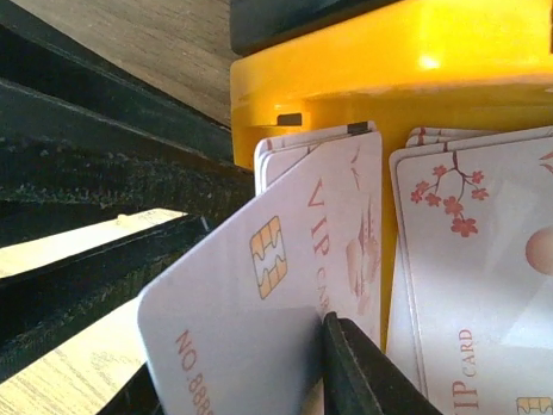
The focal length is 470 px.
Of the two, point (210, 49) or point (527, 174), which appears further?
point (210, 49)

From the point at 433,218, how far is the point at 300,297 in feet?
0.194

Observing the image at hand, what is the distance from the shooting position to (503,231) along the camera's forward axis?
0.404 feet

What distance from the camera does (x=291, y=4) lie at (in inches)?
3.11

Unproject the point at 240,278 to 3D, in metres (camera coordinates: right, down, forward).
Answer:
(-0.005, 0.010, 0.068)

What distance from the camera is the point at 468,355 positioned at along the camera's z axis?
0.132 meters

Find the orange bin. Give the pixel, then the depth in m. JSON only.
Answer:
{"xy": [478, 50], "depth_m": 0.052}

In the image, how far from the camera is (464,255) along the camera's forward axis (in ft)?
0.415

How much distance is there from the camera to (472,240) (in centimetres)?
12.5

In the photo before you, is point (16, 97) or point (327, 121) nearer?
point (16, 97)

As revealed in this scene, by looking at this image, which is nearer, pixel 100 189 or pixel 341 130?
pixel 100 189

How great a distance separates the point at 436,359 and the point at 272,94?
0.299 feet

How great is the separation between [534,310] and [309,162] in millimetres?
83

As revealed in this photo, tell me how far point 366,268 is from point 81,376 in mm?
123

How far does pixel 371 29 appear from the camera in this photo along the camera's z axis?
0.201ft

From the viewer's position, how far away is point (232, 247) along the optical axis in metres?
0.066

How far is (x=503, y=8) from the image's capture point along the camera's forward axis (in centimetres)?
5.1

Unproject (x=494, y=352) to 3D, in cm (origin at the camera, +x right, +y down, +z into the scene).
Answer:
(5.9, 3.9, 13.0)
